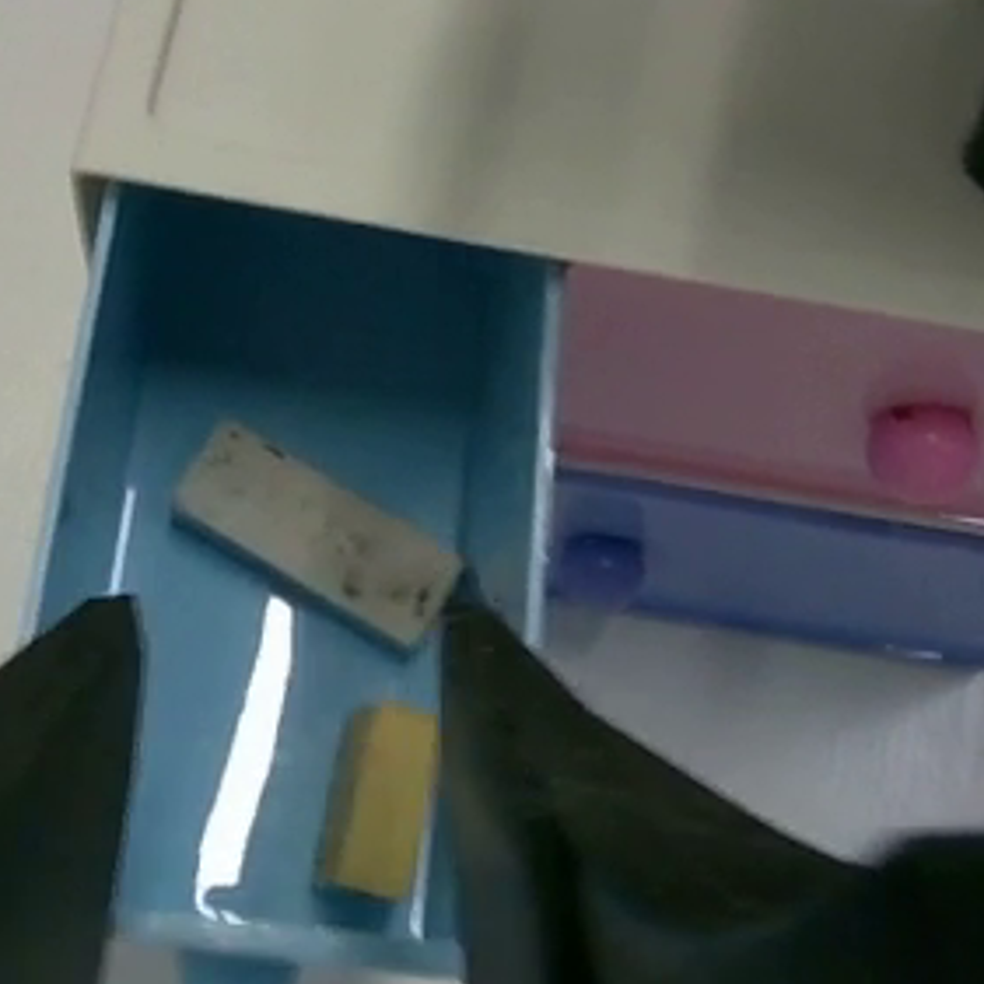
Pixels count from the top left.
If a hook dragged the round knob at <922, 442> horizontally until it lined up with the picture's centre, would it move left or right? left
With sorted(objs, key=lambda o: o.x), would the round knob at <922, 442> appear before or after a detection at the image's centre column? after
